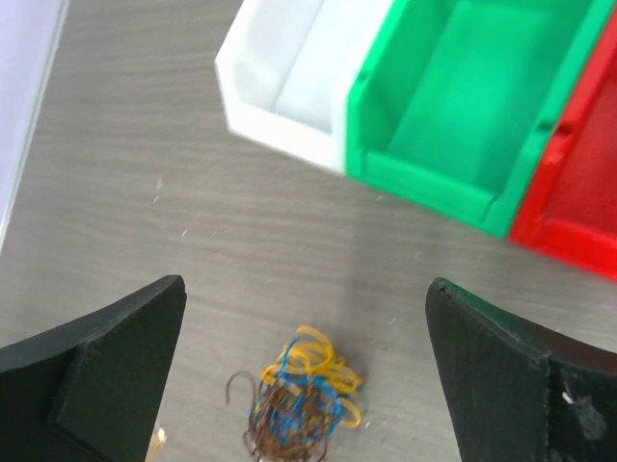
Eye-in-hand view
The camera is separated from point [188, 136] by 429 millimetres.
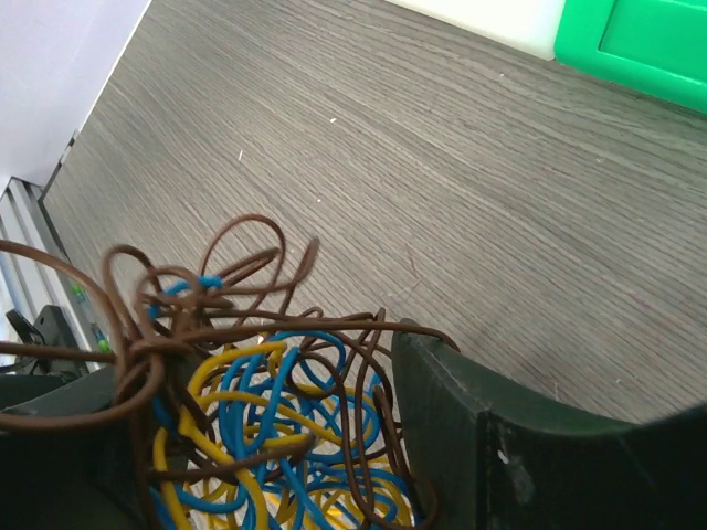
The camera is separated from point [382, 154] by 239 millimetres.
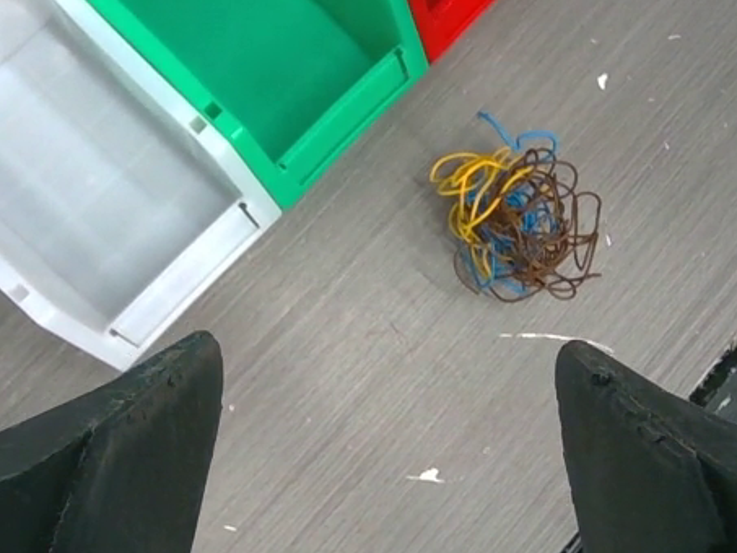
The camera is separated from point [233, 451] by 414 millimetres.
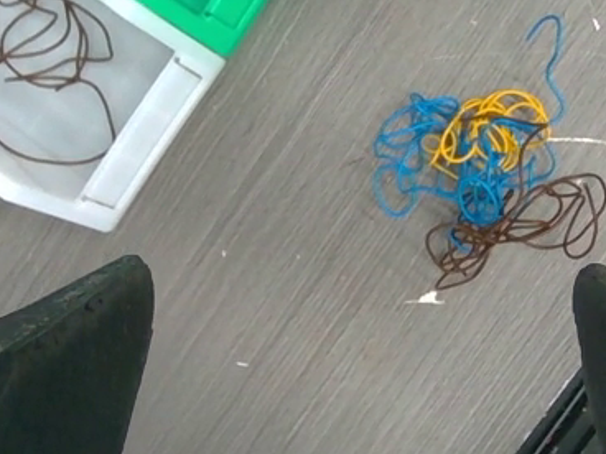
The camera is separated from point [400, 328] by 435 millimetres.
